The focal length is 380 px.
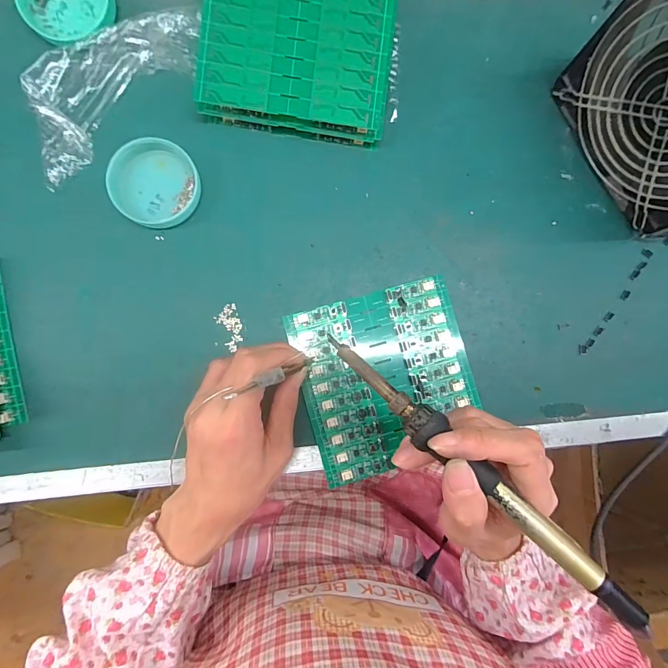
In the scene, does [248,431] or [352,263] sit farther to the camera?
[352,263]

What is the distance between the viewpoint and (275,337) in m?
0.306

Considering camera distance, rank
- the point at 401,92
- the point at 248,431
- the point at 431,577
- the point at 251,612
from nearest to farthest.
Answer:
the point at 248,431 < the point at 251,612 < the point at 401,92 < the point at 431,577

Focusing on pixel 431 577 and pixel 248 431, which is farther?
pixel 431 577

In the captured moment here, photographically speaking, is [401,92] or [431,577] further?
[431,577]

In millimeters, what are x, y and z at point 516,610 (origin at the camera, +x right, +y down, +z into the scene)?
(124, 188, 249)

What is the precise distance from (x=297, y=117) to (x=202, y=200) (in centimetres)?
9.7

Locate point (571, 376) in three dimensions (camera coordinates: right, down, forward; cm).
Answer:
(20.1, 3.6, 31.4)

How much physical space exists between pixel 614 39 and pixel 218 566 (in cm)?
54.5

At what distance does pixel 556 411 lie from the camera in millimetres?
312

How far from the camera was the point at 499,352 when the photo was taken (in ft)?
1.030

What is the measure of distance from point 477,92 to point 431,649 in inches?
16.61

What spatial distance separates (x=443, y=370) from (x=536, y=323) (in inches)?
3.59

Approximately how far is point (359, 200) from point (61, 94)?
23.8 cm

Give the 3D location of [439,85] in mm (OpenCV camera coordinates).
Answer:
(89, -207, 323)

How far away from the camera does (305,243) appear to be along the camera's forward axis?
1.029 feet

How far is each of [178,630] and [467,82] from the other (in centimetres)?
46.8

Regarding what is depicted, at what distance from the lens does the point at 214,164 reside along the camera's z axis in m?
0.313

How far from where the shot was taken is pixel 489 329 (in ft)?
1.036

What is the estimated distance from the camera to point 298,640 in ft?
0.768

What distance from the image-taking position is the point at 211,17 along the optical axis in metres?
0.286

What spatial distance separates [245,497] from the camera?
0.803ft

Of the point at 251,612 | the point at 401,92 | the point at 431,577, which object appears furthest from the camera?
the point at 431,577
